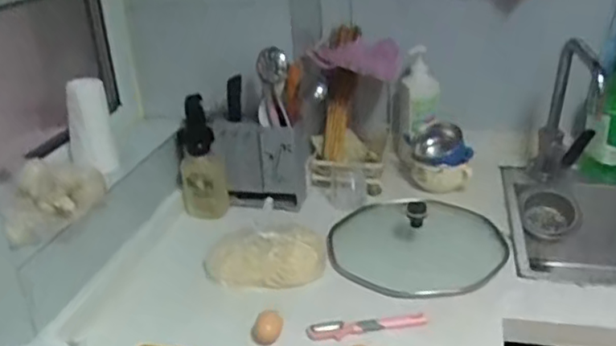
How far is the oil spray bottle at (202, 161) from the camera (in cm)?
116.0
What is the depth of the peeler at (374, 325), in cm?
91.7
